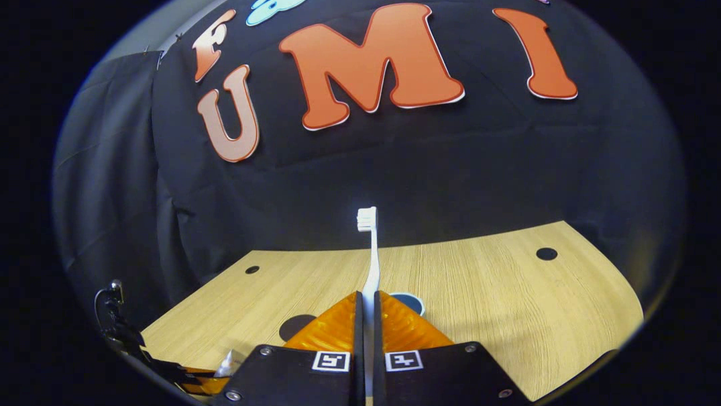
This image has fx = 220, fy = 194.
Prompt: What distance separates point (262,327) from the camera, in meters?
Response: It's 0.346 meters away.

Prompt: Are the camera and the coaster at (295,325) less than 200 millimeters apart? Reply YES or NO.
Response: NO

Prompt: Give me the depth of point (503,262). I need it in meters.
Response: 0.404 meters from the camera.

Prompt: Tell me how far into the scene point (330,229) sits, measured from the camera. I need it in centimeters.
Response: About 63.9 centimeters from the camera.

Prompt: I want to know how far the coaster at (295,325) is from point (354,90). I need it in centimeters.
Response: That's roughly 57.1 centimeters.

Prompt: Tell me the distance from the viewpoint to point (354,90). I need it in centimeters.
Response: It's about 41.8 centimeters away.

